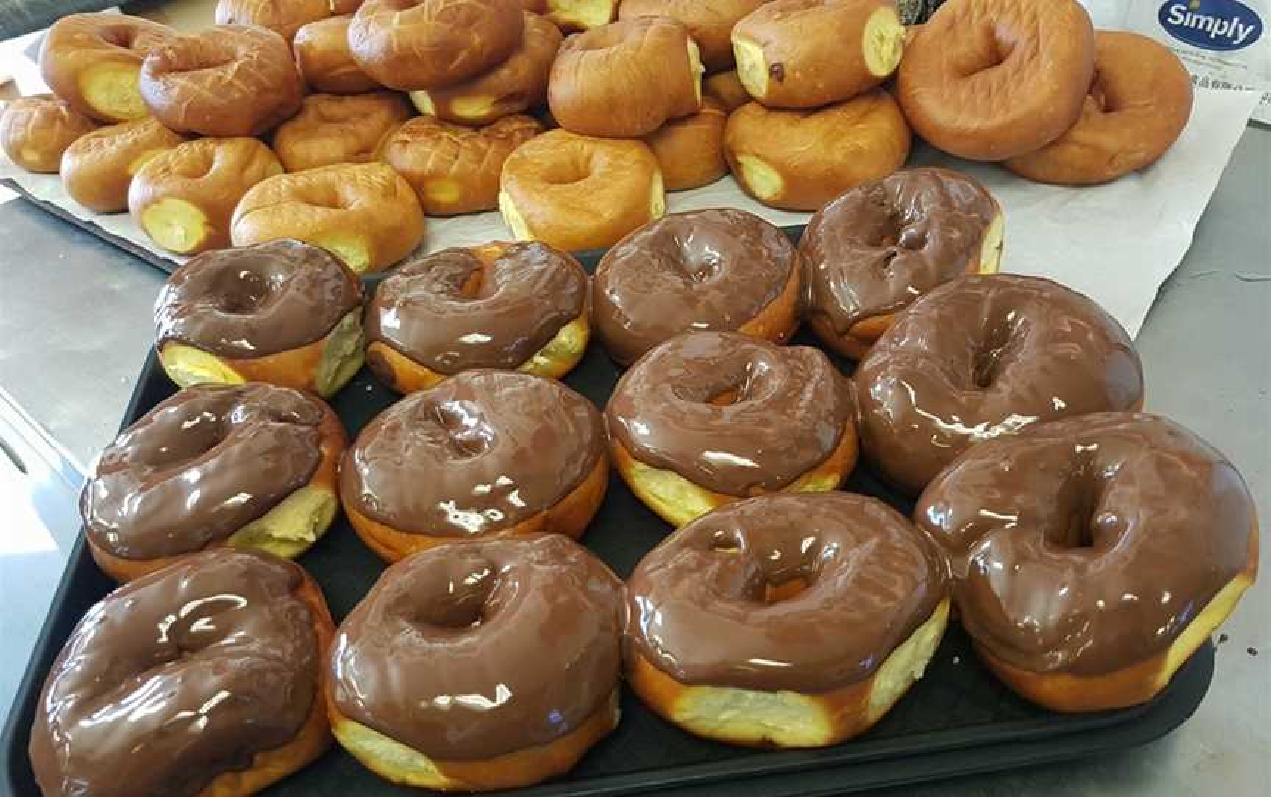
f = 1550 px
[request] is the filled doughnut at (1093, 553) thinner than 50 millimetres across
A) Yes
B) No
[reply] B) No
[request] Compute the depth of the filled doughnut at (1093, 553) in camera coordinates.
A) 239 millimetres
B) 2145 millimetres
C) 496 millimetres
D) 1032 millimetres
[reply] C) 496 millimetres
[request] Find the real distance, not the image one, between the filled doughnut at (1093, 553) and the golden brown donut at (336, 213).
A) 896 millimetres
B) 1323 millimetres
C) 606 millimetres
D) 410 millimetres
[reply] D) 410 millimetres
